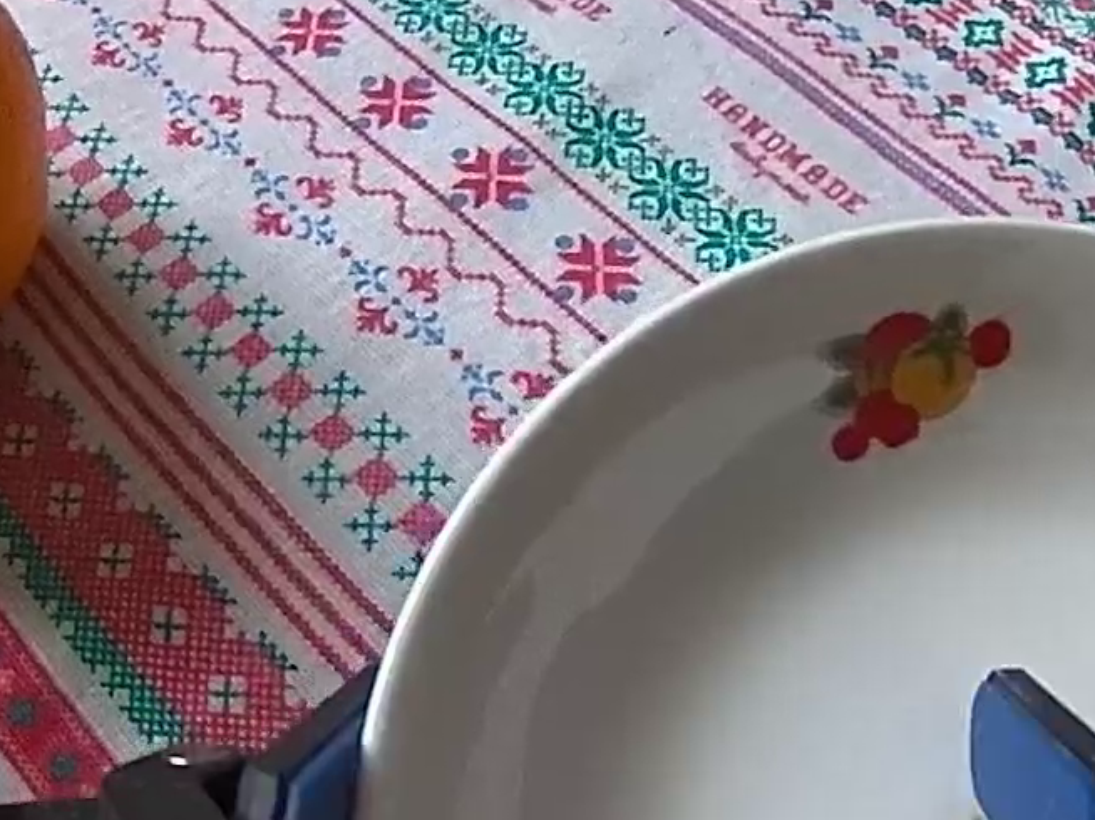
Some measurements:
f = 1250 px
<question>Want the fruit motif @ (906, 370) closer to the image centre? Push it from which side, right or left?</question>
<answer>right</answer>
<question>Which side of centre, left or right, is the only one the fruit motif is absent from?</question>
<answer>left</answer>
